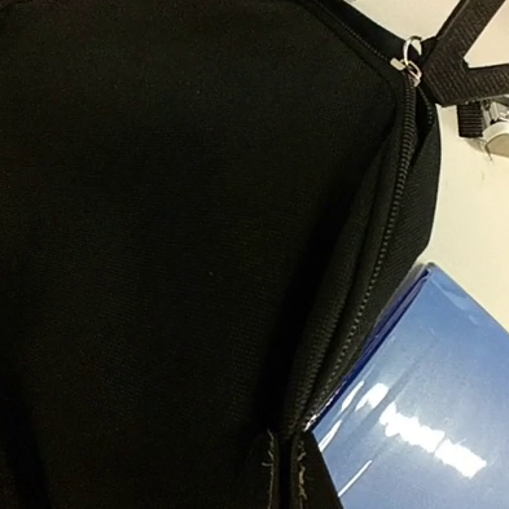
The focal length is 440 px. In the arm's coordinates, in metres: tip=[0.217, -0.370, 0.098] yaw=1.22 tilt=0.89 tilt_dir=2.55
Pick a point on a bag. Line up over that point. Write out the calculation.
Bag: pixel (163, 171)
Where the gripper would land: (253, 433)
Offset right in the image ~ -0.037 m
Offset up in the image ~ 0.095 m
Image right, in the arm's axes = (cos(yaw), sin(yaw)) = (cos(1.22), sin(1.22)) = (0.344, 0.939)
Image up, in the arm's axes = (-sin(yaw), cos(yaw)) = (-0.939, 0.344)
Move = offset right * image right + offset up * image up = -0.037 * (0.344, 0.939) + 0.095 * (-0.939, 0.344) = (-0.102, -0.002) m
New position = tip + move = (0.217, -0.370) + (-0.102, -0.002) = (0.115, -0.372) m
Length of the move = sqrt((-0.102)**2 + (-0.002)**2) = 0.102 m
Already lined up (within 0.02 m)? 0.102 >= 0.02, so no
